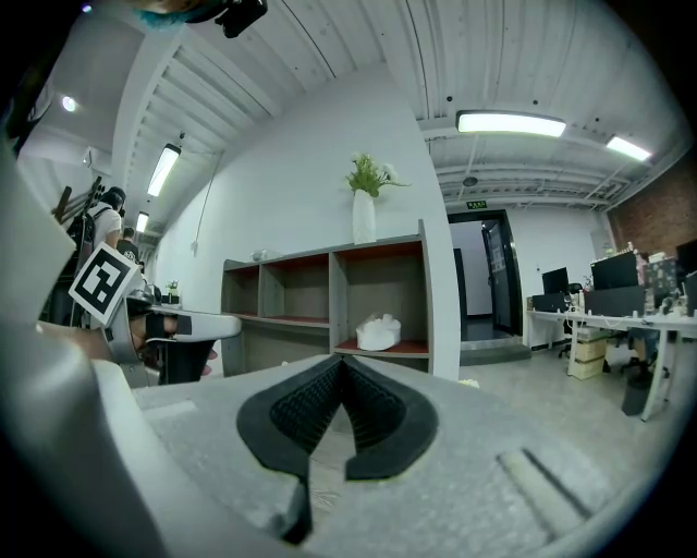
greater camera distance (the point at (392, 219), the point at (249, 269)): The point at (249, 269).
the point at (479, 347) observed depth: 83.5 inches.
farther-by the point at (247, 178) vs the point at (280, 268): 13.9 inches.
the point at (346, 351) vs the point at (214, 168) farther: The point at (214, 168).
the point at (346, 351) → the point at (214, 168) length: 100.2 inches.
